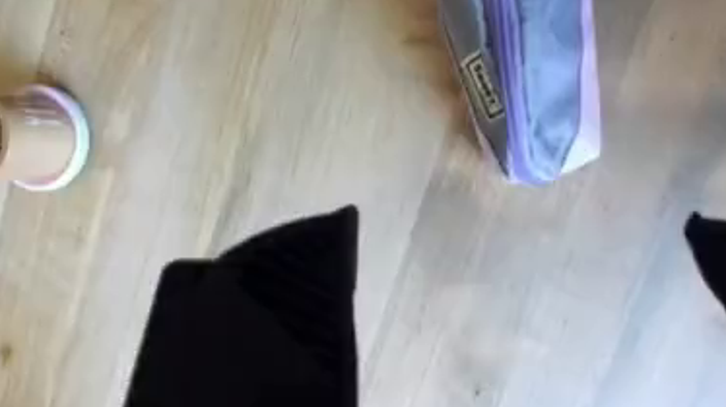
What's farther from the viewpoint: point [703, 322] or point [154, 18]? point [154, 18]
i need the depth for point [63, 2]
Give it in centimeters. 54.3 cm
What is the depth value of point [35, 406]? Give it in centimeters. 56.0 cm
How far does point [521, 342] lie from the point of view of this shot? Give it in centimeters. 45.0 cm
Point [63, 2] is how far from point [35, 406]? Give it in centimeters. 31.7 cm
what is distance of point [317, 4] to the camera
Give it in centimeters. 48.3 cm
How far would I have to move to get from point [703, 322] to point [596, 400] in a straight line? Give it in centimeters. 7.9 cm
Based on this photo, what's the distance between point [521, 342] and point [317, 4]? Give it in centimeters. 26.2 cm
